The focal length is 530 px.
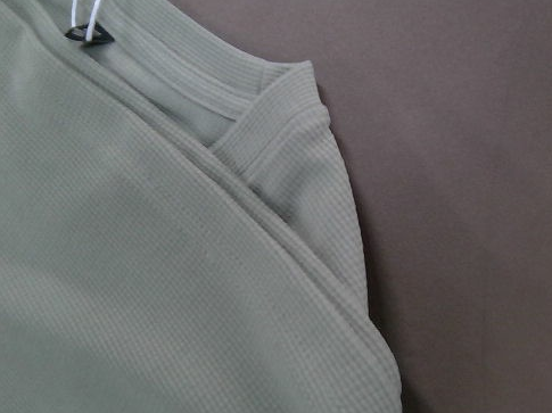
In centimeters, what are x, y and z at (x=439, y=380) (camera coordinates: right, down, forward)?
(5.8, 6.2, 18.3)

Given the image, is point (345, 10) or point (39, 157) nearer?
point (345, 10)

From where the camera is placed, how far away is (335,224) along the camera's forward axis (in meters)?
0.186

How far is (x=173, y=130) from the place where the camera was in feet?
0.698

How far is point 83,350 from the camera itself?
0.208 metres

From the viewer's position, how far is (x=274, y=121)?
0.664ft

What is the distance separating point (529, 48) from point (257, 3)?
0.339ft

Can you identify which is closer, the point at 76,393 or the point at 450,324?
the point at 450,324

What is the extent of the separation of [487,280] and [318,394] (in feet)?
0.238

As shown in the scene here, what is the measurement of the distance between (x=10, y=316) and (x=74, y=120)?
8.5cm

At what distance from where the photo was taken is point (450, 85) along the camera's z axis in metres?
0.188

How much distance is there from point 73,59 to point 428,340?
181 millimetres

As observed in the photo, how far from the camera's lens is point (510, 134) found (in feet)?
0.596

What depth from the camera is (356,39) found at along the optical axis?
0.199m

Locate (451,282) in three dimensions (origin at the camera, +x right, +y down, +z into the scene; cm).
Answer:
(6.3, 2.7, 18.4)

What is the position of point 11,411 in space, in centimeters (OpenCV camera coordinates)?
(-11.0, 8.6, 22.4)

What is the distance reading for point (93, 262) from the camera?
216 mm

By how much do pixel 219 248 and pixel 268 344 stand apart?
4.1 cm

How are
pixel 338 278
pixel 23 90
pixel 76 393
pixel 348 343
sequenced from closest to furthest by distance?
pixel 348 343 < pixel 338 278 < pixel 76 393 < pixel 23 90

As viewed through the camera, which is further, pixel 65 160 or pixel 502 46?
pixel 65 160

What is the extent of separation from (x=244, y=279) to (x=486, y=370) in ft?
0.299

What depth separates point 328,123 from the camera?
0.198 metres

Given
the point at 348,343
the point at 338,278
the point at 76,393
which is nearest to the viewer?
the point at 348,343
